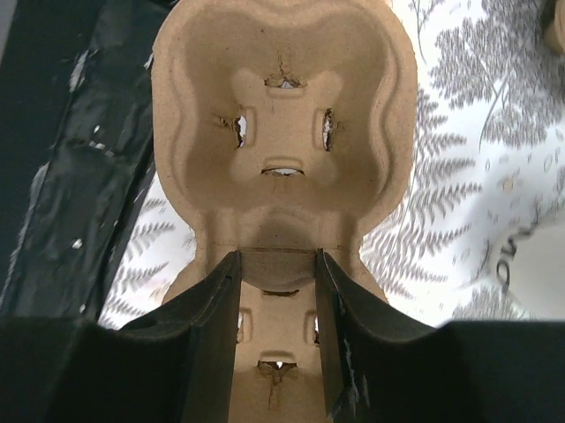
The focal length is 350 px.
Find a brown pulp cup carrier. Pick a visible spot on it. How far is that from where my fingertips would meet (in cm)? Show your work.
Where the fingertips would meet: pixel (279, 260), depth ≈ 14.9 cm
Brown pulp cup carrier: pixel (314, 77), depth ≈ 16.7 cm
Forward = object depth - fingertip depth = 16.7 - 14.9 = 1.8 cm
Right of the fingertips ≈ 1.7 cm
Down from the fingertips ≈ -8.6 cm
Total distance = √(forward² + right² + down²) = √(1.8² + 1.7² + (-8.6)²) = 8.9 cm
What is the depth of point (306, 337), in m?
0.18
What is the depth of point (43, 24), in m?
0.24
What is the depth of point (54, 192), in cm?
26.1
